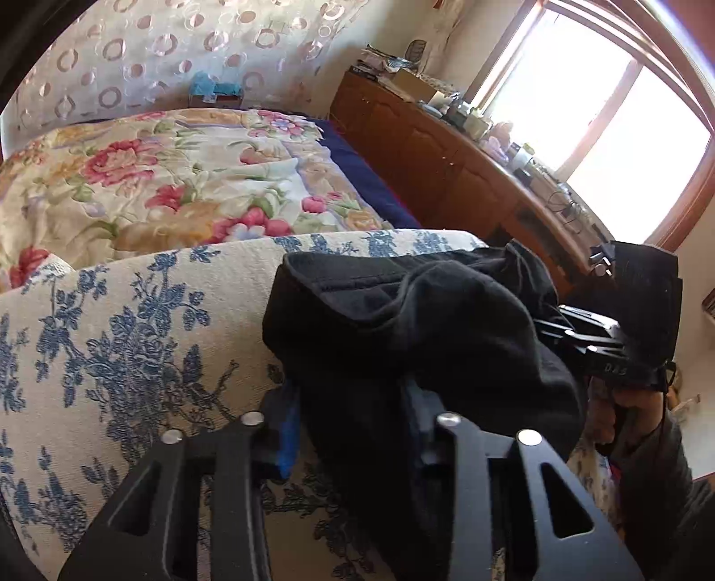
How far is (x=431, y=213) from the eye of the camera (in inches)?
50.19

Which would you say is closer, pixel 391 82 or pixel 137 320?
pixel 137 320

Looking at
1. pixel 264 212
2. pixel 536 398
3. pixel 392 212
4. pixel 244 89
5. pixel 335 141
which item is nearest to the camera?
pixel 536 398

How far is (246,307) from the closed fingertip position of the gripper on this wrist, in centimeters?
6.1

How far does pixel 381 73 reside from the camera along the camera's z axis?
48.56 inches

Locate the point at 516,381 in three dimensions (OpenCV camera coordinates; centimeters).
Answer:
(7.6, 3.7, 10.6)

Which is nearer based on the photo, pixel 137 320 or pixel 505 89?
pixel 137 320

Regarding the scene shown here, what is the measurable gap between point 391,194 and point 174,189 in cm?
63.4

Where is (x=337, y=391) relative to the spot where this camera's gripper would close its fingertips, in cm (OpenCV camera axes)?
(-0.5, -0.1, -2.9)

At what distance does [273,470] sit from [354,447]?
0.038m

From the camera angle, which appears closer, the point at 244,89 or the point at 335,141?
the point at 335,141

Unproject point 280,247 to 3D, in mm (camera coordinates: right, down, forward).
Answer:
(-43, -33, 163)

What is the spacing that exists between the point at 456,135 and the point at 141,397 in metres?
1.372

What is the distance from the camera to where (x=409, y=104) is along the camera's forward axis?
1158 mm

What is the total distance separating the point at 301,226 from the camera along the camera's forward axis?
1.854 feet

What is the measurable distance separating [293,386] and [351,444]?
0.103 ft

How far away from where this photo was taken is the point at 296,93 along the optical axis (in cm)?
136.9

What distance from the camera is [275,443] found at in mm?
71

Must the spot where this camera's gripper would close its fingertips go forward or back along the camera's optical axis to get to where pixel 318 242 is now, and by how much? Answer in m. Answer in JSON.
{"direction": "forward", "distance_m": 0.048}

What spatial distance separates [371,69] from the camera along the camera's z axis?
126.4cm

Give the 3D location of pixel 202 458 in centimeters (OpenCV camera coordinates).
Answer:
(-4.2, 4.4, 6.0)

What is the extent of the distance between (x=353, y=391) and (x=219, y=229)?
1.580 feet

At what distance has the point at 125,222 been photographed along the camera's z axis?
1.277ft

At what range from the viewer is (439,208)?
1.231m

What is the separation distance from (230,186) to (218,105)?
3.289ft

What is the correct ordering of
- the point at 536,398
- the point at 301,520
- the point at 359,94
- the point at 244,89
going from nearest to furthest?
the point at 301,520, the point at 536,398, the point at 244,89, the point at 359,94

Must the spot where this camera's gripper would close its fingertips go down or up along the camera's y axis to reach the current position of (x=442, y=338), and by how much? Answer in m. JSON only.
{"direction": "up", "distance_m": 0.020}
